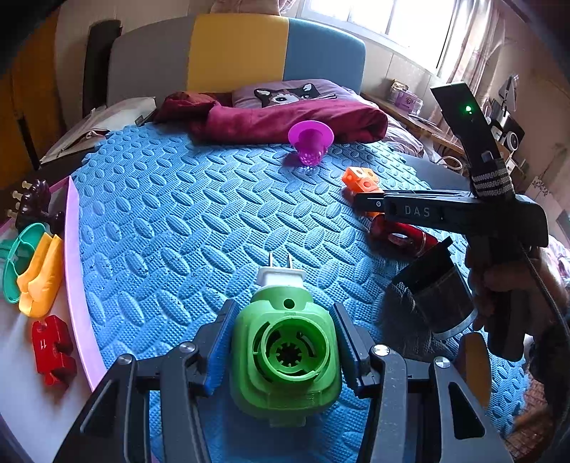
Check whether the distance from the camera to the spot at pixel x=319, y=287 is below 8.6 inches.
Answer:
yes
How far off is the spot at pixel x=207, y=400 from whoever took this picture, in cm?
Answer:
about 9.0 centimeters
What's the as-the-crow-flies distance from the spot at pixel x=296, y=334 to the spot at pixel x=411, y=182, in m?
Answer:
about 0.323 meters
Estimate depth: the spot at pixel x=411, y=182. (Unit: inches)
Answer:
about 11.7 inches
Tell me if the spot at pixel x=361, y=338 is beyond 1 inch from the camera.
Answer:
yes
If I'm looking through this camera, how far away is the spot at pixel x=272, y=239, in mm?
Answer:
about 168 millimeters
